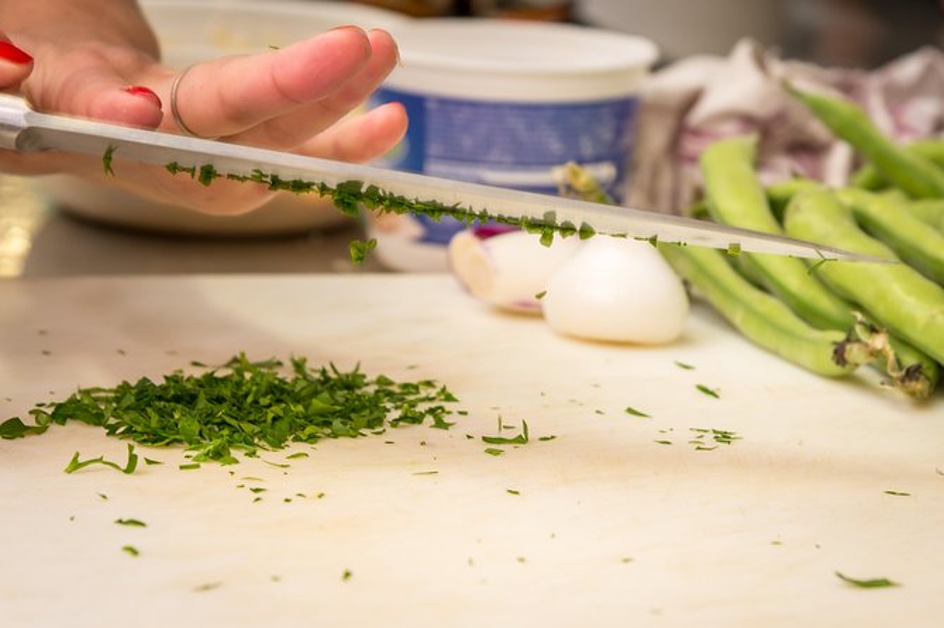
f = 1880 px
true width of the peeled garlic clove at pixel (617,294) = 27 mm
